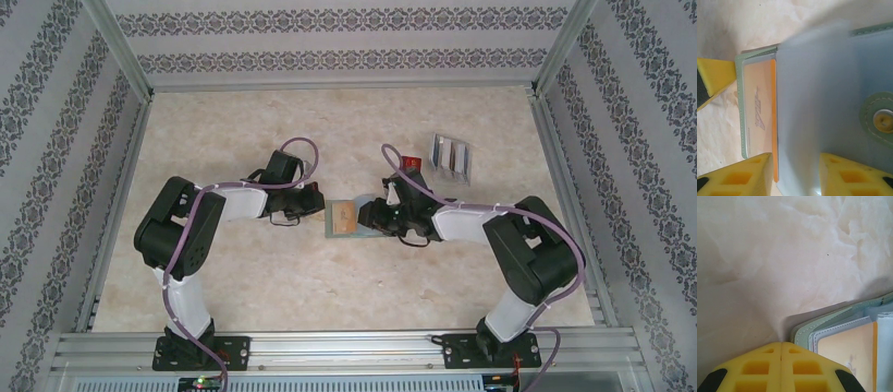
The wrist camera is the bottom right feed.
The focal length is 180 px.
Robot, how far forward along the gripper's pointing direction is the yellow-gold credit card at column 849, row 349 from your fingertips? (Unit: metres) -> 0.027 metres
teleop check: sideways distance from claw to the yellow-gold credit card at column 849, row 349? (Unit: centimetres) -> 5.1 centimetres right
